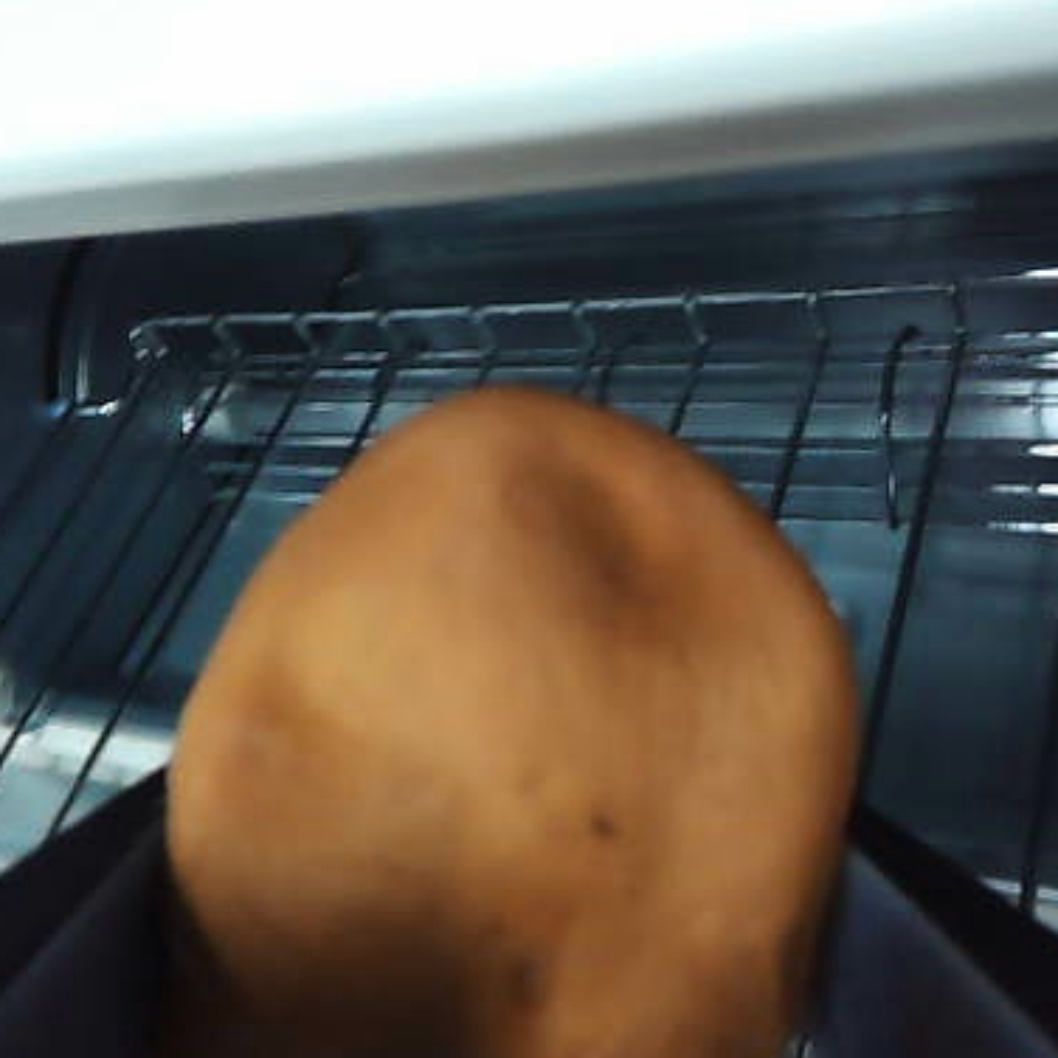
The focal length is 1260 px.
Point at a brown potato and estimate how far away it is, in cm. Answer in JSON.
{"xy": [516, 786], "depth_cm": 8.9}
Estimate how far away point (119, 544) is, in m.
0.308
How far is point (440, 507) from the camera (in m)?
0.096
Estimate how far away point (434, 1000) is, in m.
0.091
